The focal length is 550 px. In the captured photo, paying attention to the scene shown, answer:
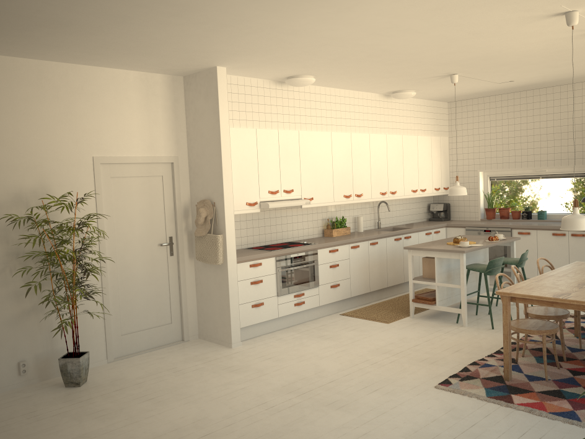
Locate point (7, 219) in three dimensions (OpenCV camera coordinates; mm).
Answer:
(-2474, -3, 4758)

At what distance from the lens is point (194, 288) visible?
241 inches

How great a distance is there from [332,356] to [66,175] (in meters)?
3.04

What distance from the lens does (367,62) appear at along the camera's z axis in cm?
573

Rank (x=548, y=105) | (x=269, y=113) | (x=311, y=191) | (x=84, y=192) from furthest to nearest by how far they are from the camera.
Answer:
(x=548, y=105)
(x=311, y=191)
(x=269, y=113)
(x=84, y=192)

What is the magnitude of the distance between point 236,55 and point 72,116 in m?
1.64

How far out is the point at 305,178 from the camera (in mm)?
6850

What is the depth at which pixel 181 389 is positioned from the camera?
4627mm

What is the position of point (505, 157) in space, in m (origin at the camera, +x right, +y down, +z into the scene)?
(3.31, -0.96, 8.56)

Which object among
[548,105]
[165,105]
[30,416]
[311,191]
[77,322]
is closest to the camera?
[30,416]

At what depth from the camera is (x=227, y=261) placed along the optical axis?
5.67 metres

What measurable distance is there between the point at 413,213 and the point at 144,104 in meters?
5.07

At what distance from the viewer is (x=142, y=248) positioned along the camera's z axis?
571cm

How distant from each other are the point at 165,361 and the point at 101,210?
63.3 inches

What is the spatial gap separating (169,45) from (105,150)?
52.6 inches

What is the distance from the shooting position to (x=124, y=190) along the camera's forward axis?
5.55 m

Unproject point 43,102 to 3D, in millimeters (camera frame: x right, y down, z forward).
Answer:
(-2253, -1055, 4949)

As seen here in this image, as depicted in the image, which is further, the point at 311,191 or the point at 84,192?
the point at 311,191

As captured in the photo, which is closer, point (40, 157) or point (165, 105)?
point (40, 157)

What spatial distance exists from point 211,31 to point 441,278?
385cm

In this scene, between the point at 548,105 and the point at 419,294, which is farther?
the point at 548,105

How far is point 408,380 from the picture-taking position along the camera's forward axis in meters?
4.61

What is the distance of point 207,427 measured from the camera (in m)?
3.88
